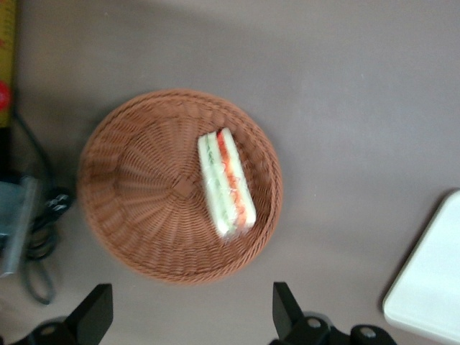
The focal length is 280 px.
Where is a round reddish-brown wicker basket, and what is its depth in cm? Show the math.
Pixel: (141, 193)
Endpoints: (109, 114), (253, 258)
Span in the image = √((253 − 109)² + (258 − 114)²) = 204 px
Real span ≈ 28.8 cm
Depth = focal length × real span ÷ span in the image = 280 × 28.8 ÷ 204 = 39.5 cm
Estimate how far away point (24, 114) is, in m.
0.417
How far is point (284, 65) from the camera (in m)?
0.403
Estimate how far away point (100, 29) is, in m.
0.390
